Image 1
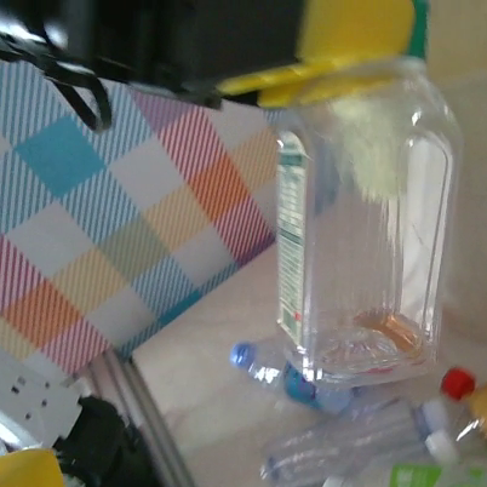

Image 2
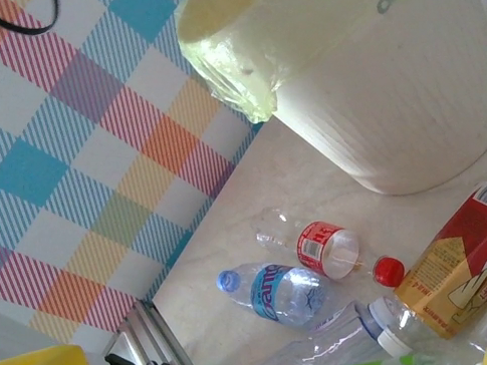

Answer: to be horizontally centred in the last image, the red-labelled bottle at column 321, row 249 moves left.
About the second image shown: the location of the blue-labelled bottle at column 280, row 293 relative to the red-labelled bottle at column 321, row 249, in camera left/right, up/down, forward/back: 4.7 centimeters left, 5.1 centimeters down and 0.1 centimeters forward
